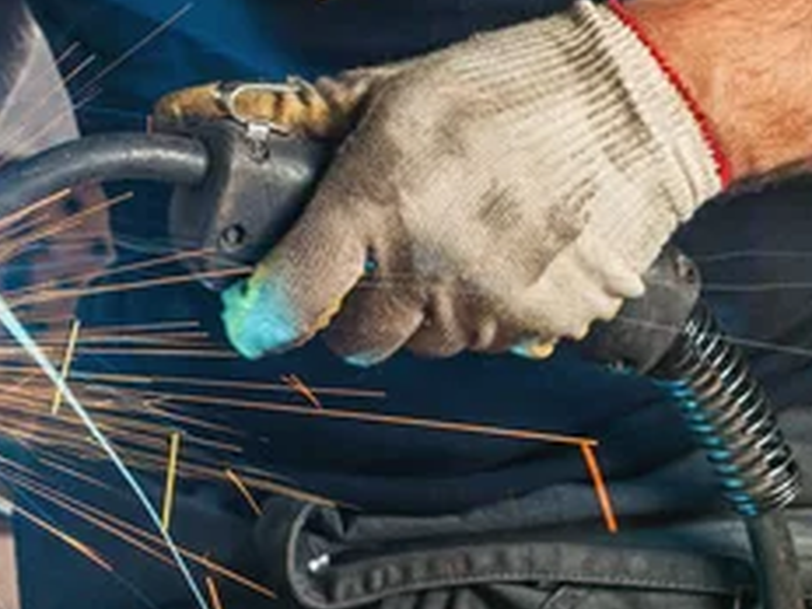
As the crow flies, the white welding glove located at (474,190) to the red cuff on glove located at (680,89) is 0.09 m.
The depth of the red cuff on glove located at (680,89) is 1.29 m.
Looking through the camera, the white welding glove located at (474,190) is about 1.26 m away.
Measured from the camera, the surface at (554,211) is 1.26 m away.
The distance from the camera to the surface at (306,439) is 1.43 m.
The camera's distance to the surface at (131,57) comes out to 1.45 m.
